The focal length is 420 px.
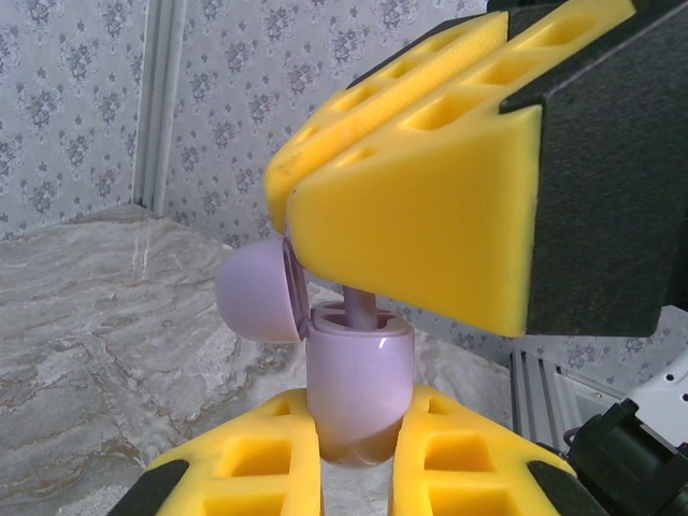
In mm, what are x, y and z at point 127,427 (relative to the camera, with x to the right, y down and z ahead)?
(-192, 152, 375)

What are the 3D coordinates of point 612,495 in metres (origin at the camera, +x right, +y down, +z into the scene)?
(0.209, 0.183, 0.322)

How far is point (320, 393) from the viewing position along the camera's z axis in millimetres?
74

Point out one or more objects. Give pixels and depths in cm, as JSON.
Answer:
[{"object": "earbud", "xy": [362, 306], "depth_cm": 7.7}, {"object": "open lilac charging case", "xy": [360, 371], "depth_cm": 7.2}]

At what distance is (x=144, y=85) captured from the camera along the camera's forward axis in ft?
2.34

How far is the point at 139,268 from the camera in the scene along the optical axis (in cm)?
58.6

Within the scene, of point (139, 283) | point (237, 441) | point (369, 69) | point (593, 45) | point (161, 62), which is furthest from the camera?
point (161, 62)

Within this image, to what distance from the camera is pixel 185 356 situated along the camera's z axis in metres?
0.47

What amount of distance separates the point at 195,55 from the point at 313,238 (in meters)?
0.76

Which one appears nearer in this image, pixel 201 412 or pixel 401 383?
pixel 401 383

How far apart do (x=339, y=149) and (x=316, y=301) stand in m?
0.58

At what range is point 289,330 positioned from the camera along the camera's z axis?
7.8 centimetres

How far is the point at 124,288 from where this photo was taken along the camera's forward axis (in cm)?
53.9

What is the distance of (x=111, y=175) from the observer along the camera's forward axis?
2.374ft

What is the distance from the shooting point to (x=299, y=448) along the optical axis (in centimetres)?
6.6

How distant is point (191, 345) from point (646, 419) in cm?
44.4

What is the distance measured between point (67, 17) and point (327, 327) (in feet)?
2.22

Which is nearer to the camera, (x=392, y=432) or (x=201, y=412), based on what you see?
(x=392, y=432)
